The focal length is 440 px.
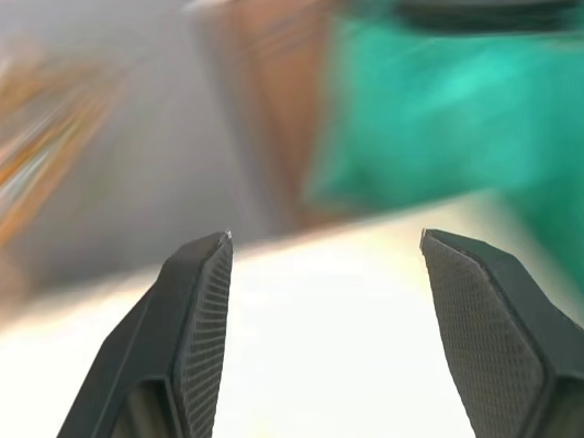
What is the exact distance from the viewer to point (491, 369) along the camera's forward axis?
7.3 centimetres

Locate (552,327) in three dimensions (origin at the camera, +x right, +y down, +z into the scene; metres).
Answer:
(0.039, 0.016, 0.065)

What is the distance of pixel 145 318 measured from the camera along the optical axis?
7.0 centimetres

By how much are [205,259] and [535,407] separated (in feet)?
0.190

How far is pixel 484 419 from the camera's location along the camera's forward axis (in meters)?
0.075

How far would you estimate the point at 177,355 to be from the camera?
0.064m

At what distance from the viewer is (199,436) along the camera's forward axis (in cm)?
7.2

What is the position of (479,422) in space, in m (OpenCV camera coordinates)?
(0.033, 0.036, 0.077)

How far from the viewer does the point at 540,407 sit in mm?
61

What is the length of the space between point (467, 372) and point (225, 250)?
5.4cm

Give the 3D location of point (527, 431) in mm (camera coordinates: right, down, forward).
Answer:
(35, 32, 64)

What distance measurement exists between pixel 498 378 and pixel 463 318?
0.047 feet

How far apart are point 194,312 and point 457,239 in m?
0.055

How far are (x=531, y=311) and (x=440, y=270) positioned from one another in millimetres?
27

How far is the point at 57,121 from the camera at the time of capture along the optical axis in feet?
1.363

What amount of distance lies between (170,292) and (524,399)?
5.7 centimetres

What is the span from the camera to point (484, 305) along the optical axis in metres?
0.074

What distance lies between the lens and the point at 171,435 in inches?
2.60
